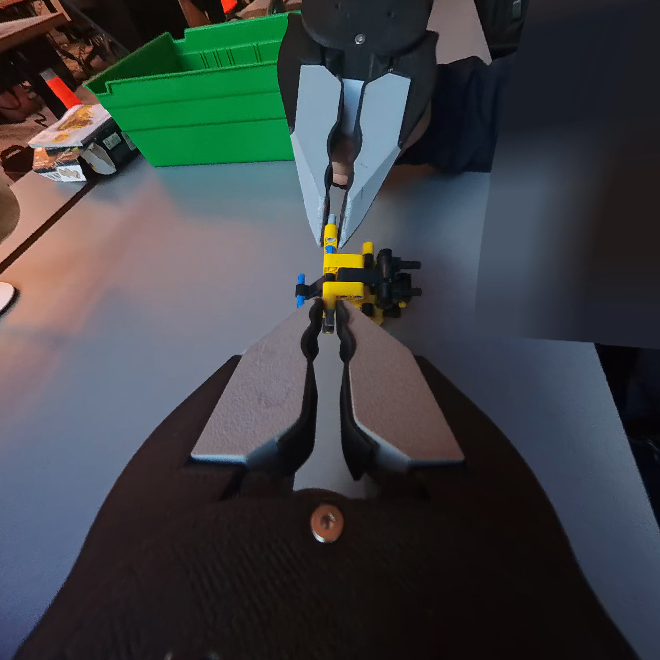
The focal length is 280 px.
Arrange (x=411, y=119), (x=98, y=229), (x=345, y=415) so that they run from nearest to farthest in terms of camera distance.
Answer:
1. (x=345, y=415)
2. (x=411, y=119)
3. (x=98, y=229)

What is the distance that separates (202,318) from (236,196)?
185mm

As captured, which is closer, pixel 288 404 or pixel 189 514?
pixel 189 514

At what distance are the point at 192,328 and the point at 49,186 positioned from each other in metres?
0.436

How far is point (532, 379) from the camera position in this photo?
0.588ft

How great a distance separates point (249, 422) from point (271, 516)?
26mm

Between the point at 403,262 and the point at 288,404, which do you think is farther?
the point at 403,262

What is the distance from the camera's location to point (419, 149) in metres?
0.290

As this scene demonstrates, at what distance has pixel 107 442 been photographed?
0.196m

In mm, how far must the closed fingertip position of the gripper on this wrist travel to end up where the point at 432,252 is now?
147

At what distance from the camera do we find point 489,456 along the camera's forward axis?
65 millimetres

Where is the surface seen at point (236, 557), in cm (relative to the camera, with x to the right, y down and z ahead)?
(-1.5, 3.8, 4.6)

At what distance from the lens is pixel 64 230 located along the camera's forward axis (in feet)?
1.170

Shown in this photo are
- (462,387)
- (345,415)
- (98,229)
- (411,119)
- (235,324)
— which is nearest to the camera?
(345,415)

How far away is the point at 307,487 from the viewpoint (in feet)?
0.537

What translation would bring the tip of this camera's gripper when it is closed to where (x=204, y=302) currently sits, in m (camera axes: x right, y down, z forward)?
(-0.116, -0.010, 0.104)

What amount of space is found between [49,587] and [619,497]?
0.310m

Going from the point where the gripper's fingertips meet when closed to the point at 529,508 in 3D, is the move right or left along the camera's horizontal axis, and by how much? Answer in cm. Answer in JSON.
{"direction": "right", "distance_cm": 4.0}

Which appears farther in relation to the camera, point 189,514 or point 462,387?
point 462,387

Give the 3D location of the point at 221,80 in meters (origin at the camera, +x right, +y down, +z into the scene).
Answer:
(-0.118, -0.270, 0.300)

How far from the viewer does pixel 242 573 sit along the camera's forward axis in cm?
4.4

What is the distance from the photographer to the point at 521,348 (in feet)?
0.629

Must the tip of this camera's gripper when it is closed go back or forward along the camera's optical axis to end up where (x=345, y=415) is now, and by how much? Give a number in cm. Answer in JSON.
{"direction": "back", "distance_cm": 7.6}

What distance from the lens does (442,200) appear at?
0.948 ft

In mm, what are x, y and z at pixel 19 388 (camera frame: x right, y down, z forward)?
(-259, 49, 231)

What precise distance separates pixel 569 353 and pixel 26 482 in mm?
376
